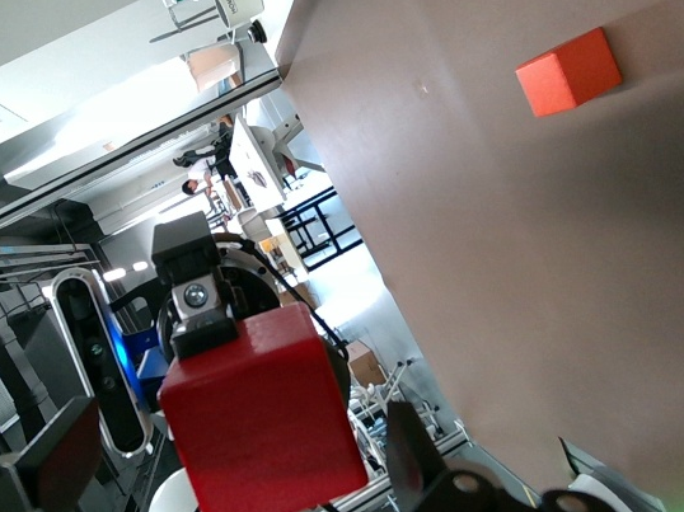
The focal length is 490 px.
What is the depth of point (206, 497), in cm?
16.6
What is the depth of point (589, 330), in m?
0.600
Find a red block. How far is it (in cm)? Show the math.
Location: (577, 71)
Endpoints: (557, 48), (582, 102)
Size in the image = √((582 - 557)² + (102 - 48)²) = 60 px
Real size ≈ 4.7 cm
Distance = focal length × real size / size in the image = 490 × 4.7 / 60 = 38.4 cm
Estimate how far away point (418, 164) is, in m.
0.813
